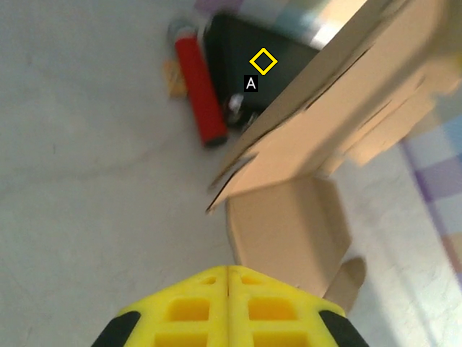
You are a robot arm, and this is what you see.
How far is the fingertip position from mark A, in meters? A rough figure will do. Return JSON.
{"answer_m": 0.45}
